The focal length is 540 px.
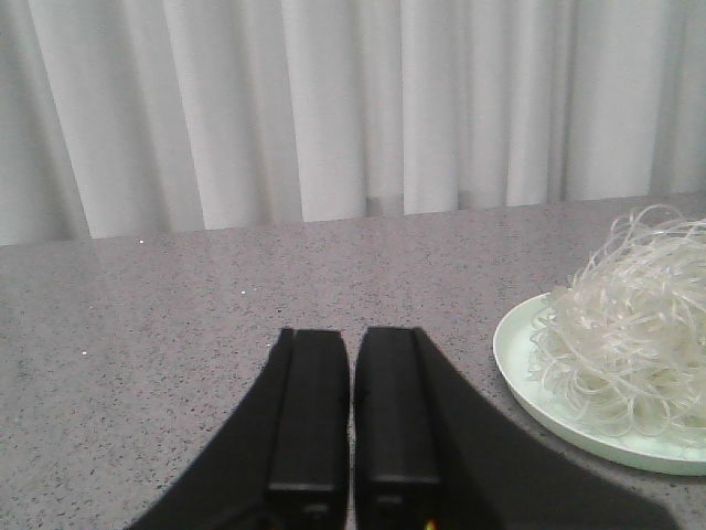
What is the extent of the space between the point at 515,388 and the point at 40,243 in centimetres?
65.6

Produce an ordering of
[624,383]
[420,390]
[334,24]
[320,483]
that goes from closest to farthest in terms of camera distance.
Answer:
[320,483] → [420,390] → [624,383] → [334,24]

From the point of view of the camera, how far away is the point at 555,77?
2.200 feet

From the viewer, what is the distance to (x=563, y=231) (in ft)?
2.04

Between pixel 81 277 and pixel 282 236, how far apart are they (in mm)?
231

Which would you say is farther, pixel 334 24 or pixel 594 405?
pixel 334 24

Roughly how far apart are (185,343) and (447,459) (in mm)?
421

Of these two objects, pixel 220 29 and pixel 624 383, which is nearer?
pixel 624 383

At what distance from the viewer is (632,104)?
652 millimetres

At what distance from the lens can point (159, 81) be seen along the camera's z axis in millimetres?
685

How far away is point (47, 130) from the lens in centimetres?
72.4

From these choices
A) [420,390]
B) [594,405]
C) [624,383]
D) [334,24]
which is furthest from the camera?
[334,24]

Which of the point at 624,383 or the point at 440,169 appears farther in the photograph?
the point at 440,169

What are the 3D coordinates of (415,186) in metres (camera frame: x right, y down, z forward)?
(0.081, -0.072, 0.713)

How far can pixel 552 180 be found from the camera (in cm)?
72.1

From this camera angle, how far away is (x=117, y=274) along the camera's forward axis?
0.61m

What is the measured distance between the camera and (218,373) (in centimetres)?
41.9

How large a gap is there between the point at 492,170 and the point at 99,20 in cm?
52.0

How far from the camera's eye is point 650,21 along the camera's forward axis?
2.039ft

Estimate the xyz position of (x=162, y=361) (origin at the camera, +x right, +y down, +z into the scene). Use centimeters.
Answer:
(-15.5, 9.8, 44.0)

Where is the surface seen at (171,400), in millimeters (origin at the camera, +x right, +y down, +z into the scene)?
(-132, 115, 394)

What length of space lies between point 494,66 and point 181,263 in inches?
17.39

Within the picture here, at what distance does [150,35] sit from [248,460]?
69.5 cm
